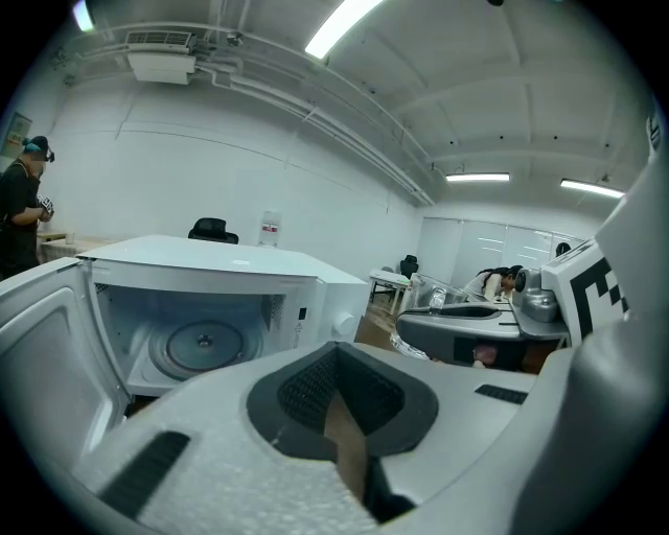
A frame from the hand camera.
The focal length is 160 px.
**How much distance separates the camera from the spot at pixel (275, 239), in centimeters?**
217.8 centimeters

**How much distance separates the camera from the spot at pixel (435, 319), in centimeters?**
11.7 centimeters

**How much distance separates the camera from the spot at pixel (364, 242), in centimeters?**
334.3 centimeters

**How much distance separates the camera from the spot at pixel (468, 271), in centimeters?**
318.3 centimeters

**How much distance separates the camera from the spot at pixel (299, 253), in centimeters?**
48.1 centimeters

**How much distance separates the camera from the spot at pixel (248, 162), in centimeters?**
180.5 centimeters

